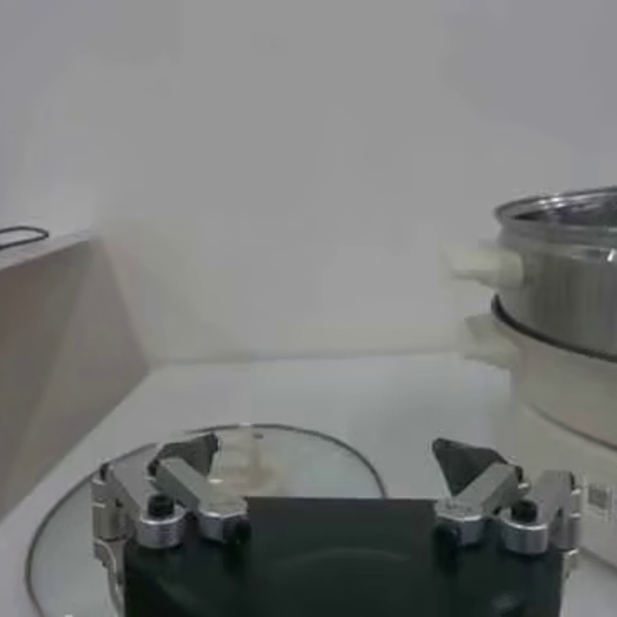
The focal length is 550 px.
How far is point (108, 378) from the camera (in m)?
0.821
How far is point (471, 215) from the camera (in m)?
0.697
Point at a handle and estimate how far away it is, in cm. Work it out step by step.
Pixel: (488, 264)
Edge pixels: (448, 265), (522, 265)
Apparent size = 522 - 448 = 74 px
Actual size ≈ 4.8 cm
Distance = focal length * actual size / apparent size = 550 * 4.8 / 74 = 35.7 cm
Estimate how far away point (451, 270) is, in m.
0.378
